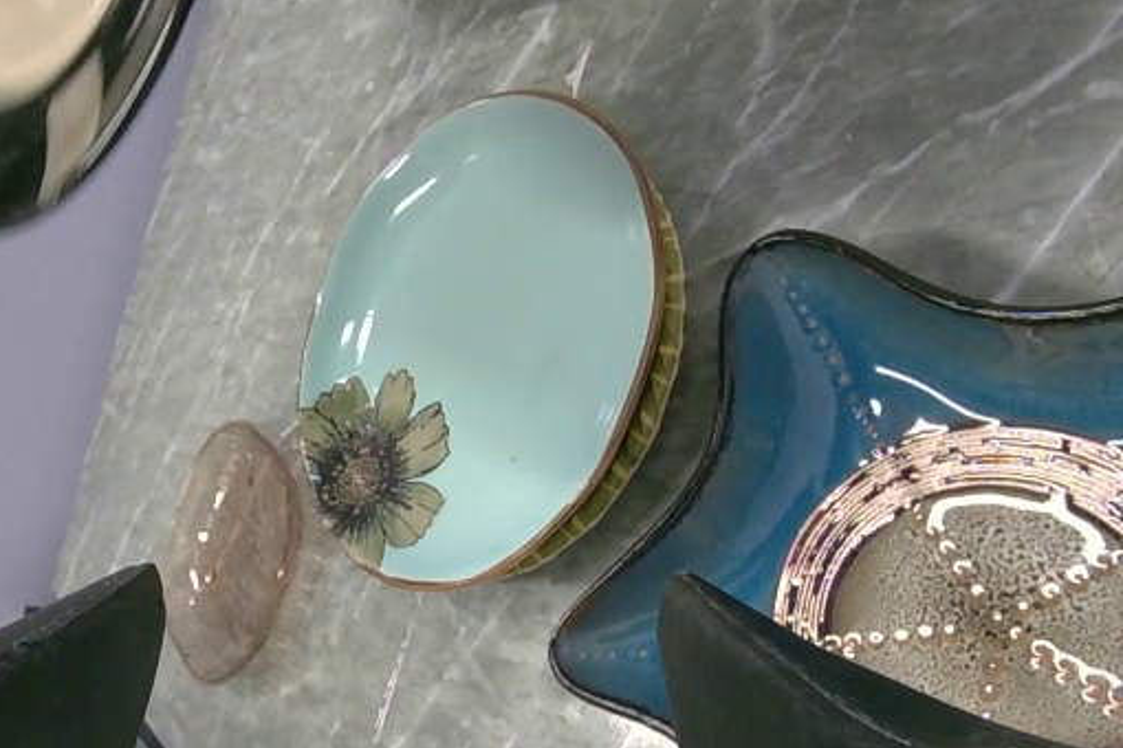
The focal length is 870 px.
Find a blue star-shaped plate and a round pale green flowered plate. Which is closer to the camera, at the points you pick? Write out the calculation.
Blue star-shaped plate: at (851, 355), depth ≈ 23.6 cm
Round pale green flowered plate: at (489, 320), depth ≈ 35.0 cm
Depths: 23.6 < 35.0
Closer to the camera: blue star-shaped plate
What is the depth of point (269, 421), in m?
0.53
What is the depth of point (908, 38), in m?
0.26
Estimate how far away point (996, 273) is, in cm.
23.1
